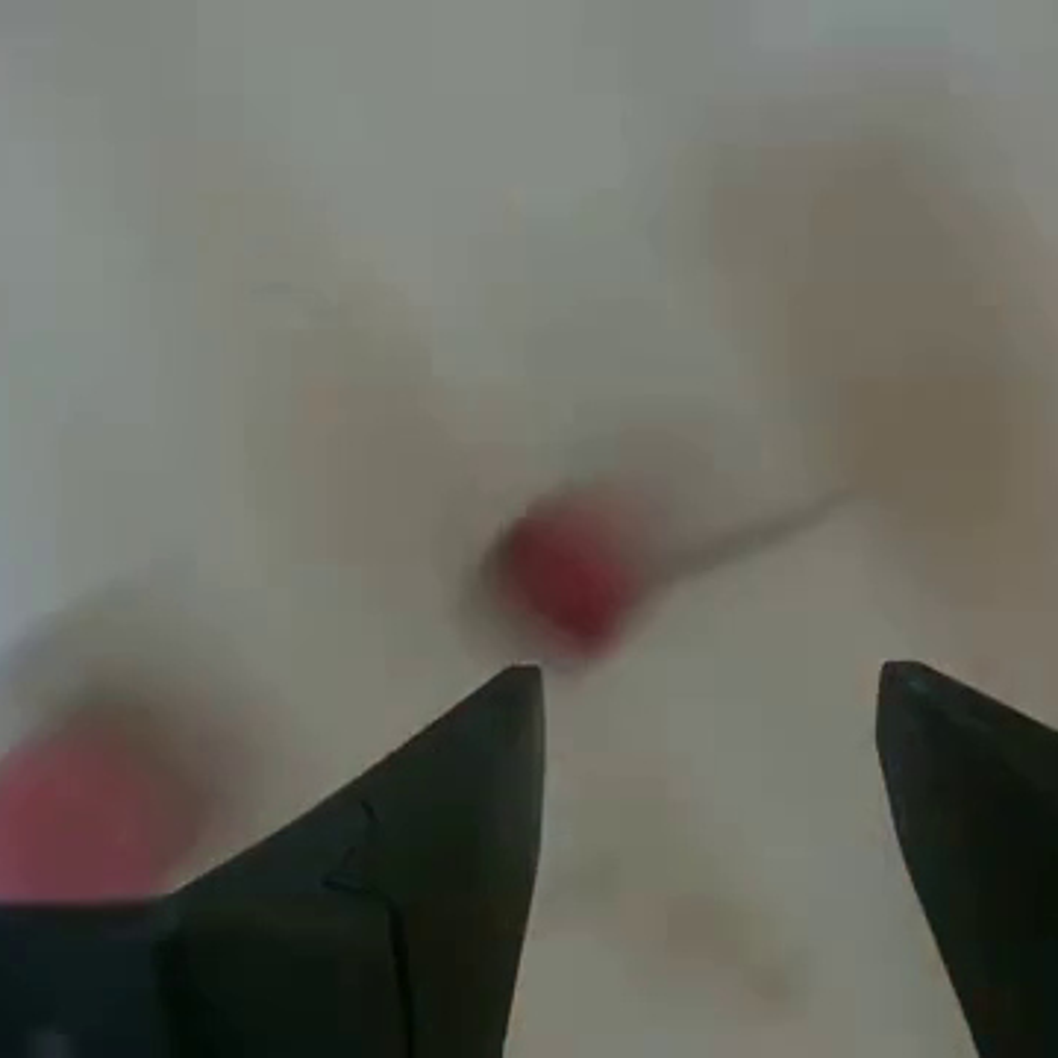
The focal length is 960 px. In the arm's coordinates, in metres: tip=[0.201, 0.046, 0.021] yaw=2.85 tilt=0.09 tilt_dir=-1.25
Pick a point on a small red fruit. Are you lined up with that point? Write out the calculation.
Small red fruit: pixel (565, 574)
Spot straight below the gripper: (705, 585)
Error right in the image ~ -0.020 m
Error up in the image ~ 0.004 m
Image right, in the arm's axes = (cos(yaw), sin(yaw)) = (cos(2.85), sin(2.85)) = (-0.958, 0.287)
Image up, in the arm's axes = (-sin(yaw), cos(yaw)) = (-0.287, -0.958)
Move = error right * image right + error up * image up = -0.020 * (-0.958, 0.287) + 0.004 * (-0.287, -0.958) = (0.018, -0.010) m
Target = tip + move = (0.201, 0.046) + (0.018, -0.010) = (0.219, 0.036) m
Length of the move = sqrt(0.018**2 + (-0.010)**2) = 0.021 m
Lined up (within 0.02 m)? 0.021 >= 0.02, so no
